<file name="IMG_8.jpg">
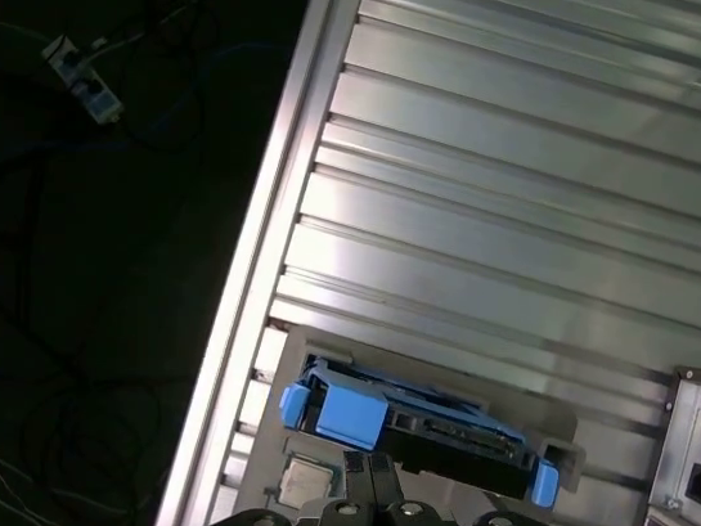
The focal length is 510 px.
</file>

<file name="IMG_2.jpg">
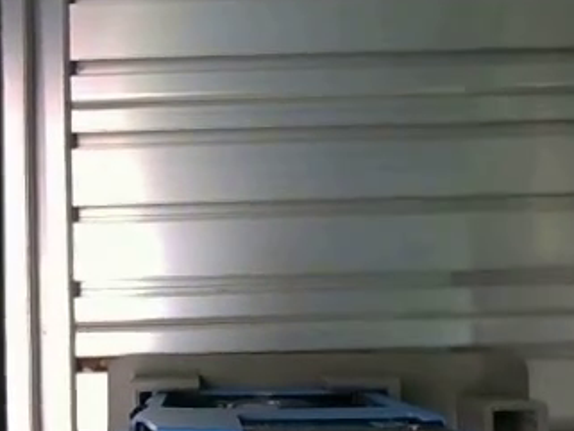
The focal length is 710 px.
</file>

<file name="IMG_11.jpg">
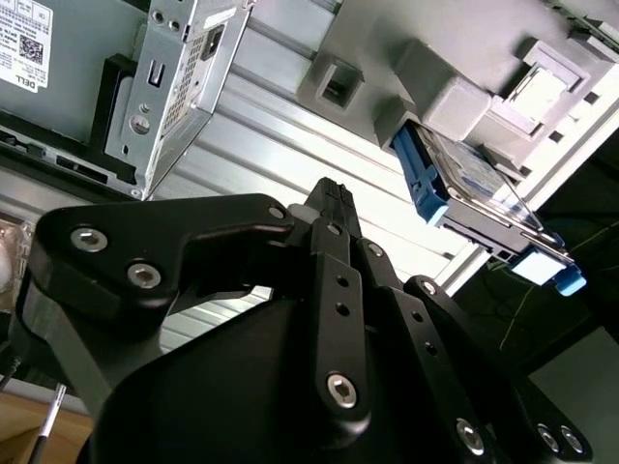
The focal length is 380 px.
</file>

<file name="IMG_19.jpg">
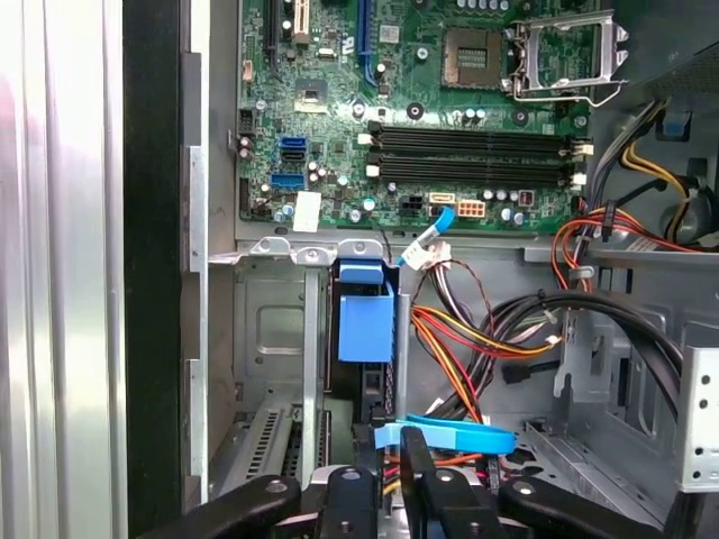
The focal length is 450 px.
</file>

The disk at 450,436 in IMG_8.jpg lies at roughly 21.6 centimeters from the camera.
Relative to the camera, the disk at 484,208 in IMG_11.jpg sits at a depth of 22.5 centimeters.
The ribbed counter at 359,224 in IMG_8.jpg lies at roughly 37.9 centimeters from the camera.
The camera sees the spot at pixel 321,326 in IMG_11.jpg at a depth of 7.6 centimeters.
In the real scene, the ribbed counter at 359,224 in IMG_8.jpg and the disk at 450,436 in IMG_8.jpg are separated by 19.6 centimeters, point to point.
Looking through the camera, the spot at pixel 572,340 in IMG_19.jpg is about 28.2 centimeters away.
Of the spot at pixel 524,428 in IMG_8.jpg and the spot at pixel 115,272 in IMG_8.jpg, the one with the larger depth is the spot at pixel 115,272 in IMG_8.jpg.
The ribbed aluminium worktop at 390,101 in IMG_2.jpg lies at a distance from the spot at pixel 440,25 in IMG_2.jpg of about 5.0 centimeters.
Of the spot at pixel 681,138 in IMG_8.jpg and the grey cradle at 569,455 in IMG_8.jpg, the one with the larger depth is the spot at pixel 681,138 in IMG_8.jpg.
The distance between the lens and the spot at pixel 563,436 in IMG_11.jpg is 8.2 centimeters.
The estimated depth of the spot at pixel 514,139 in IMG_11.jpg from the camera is 34.6 centimeters.
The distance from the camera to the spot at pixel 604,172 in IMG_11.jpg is 117.8 centimeters.
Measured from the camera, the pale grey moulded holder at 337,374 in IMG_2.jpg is 36.5 centimeters away.
